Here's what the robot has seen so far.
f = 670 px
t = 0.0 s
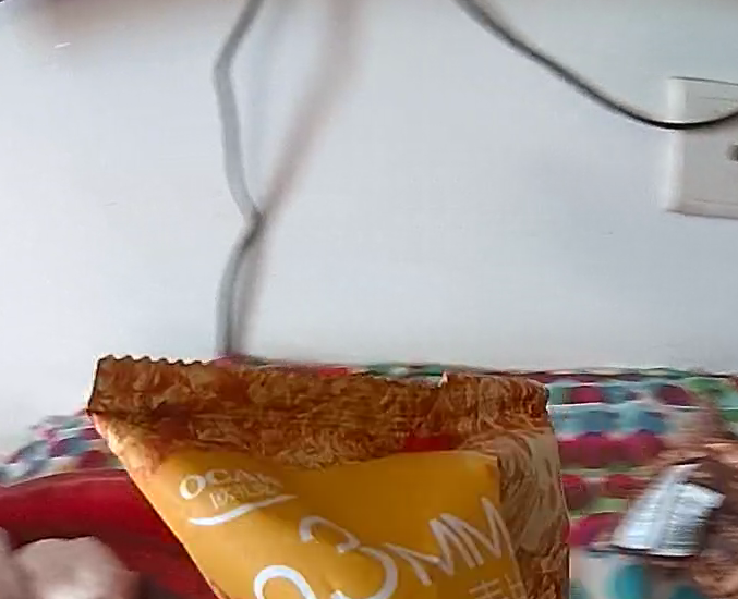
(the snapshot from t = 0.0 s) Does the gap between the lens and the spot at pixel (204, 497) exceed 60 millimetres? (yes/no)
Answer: Yes.
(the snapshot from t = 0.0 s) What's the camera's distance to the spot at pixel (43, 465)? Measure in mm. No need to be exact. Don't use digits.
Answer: Four hundred thirteen millimetres.
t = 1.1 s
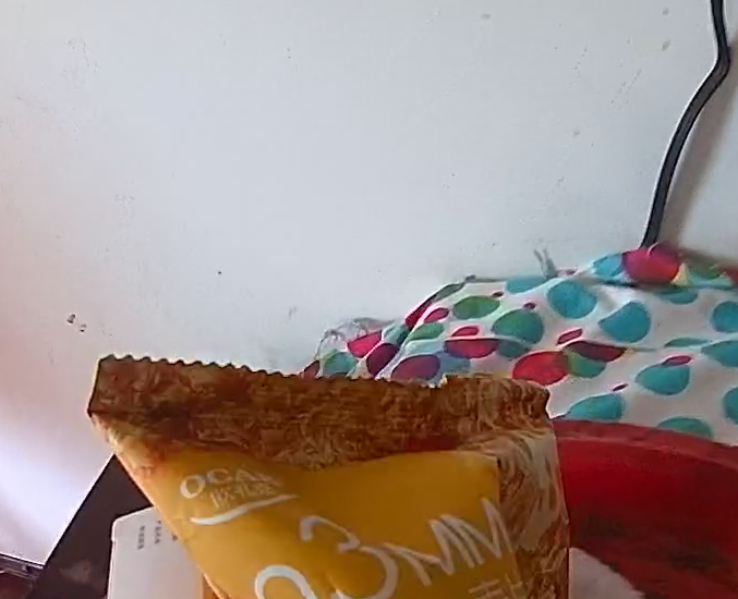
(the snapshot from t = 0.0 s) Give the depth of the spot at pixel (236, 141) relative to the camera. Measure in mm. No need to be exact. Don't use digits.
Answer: Four hundred fifteen millimetres.
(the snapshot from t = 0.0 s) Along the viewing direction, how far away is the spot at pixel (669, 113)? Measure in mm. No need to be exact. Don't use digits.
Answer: Three hundred sixty-one millimetres.
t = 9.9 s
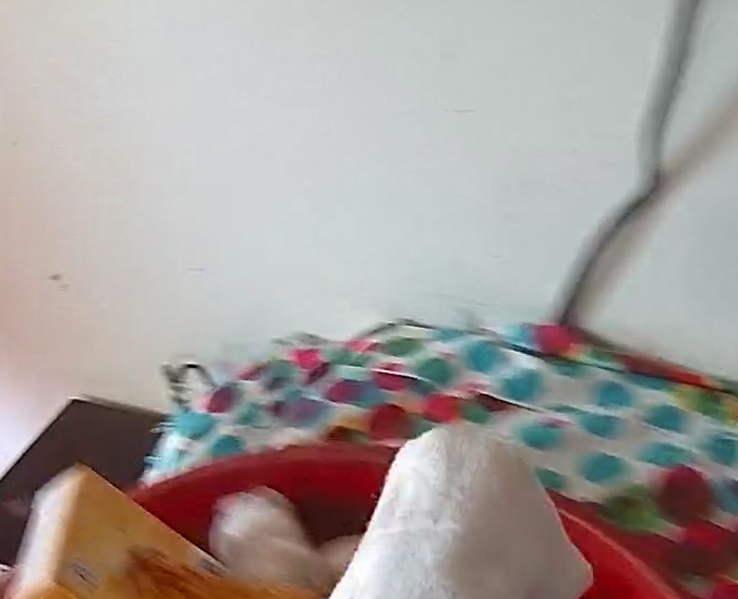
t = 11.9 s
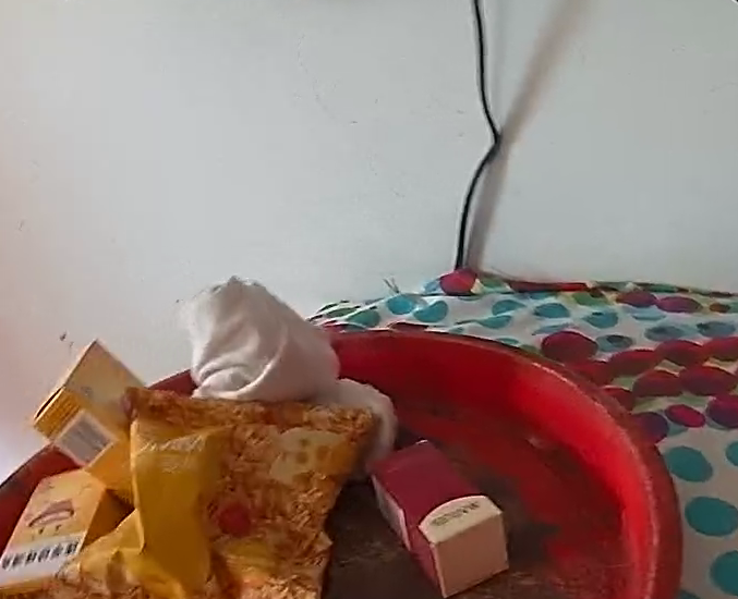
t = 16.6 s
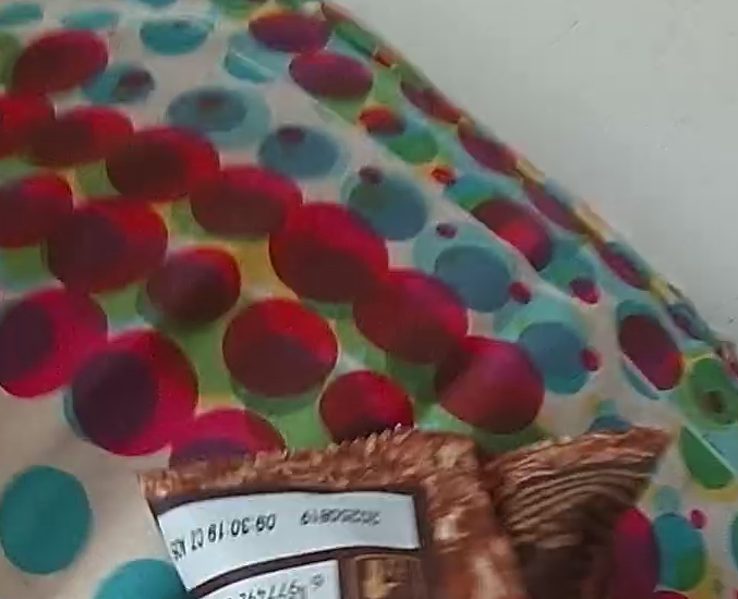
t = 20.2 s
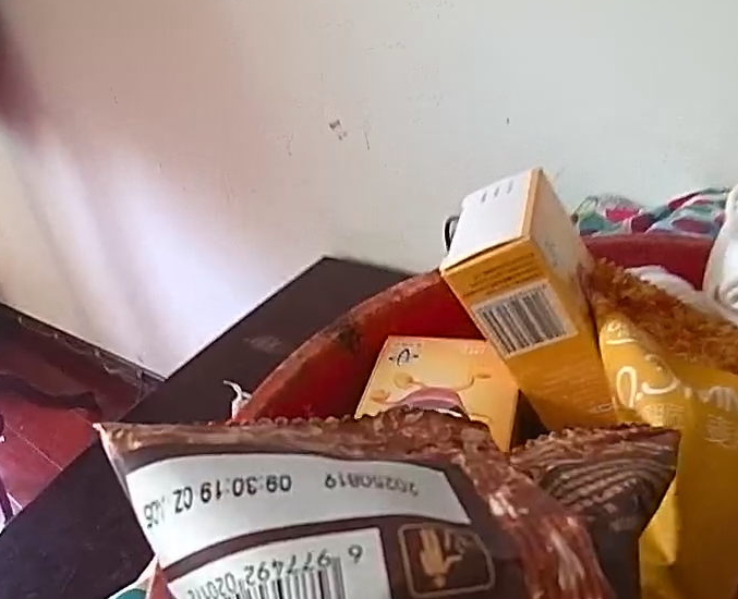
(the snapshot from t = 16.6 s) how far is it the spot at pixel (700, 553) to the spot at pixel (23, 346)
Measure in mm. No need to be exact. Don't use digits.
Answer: Two hundred four millimetres.
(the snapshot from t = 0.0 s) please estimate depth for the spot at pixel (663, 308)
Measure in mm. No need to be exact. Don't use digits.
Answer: Four hundred nineteen millimetres.
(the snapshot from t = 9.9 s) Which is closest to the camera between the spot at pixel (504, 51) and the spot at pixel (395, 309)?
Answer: The spot at pixel (504, 51).
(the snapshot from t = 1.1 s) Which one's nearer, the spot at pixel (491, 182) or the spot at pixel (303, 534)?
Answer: The spot at pixel (303, 534).
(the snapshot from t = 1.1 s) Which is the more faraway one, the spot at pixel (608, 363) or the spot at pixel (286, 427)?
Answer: The spot at pixel (608, 363).
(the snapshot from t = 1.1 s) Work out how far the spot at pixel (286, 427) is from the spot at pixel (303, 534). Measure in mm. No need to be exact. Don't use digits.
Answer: Thirty-one millimetres.
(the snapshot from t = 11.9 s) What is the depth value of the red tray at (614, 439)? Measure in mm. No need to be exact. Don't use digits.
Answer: Two hundred forty-nine millimetres.
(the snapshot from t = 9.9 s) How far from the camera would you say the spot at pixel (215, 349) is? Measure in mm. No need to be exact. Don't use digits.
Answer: Five hundred fifty millimetres.
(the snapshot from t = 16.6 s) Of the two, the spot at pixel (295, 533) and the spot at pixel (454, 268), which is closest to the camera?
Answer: The spot at pixel (295, 533).
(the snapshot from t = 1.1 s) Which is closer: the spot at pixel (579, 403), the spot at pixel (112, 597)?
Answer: The spot at pixel (112, 597).
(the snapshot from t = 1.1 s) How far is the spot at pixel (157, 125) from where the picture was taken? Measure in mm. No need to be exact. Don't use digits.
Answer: Three hundred ninety-two millimetres.
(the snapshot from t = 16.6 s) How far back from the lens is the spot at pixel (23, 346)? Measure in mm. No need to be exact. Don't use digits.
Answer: One hundred sixty millimetres.
